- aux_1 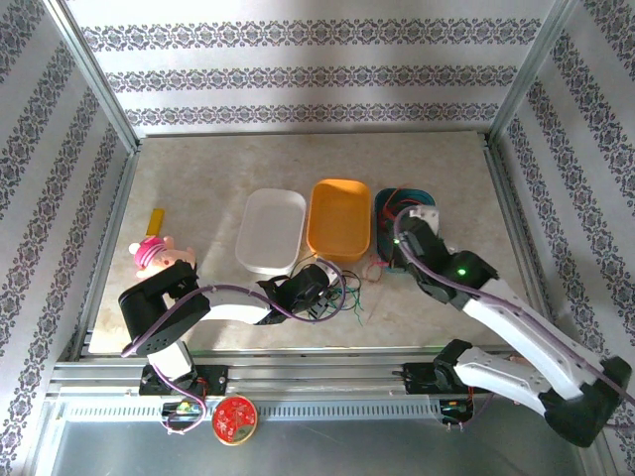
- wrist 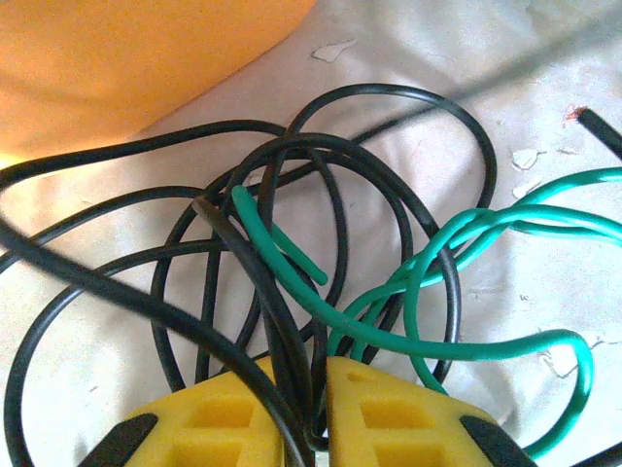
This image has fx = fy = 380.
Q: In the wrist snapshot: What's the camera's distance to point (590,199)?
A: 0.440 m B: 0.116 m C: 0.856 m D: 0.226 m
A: B
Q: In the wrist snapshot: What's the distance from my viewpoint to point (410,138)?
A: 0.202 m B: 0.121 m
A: B
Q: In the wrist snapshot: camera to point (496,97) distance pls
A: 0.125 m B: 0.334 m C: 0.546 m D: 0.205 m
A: A
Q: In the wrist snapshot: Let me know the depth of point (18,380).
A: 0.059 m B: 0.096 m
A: B
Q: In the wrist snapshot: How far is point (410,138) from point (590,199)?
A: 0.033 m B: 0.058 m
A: B
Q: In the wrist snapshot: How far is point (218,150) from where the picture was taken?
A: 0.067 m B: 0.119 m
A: B
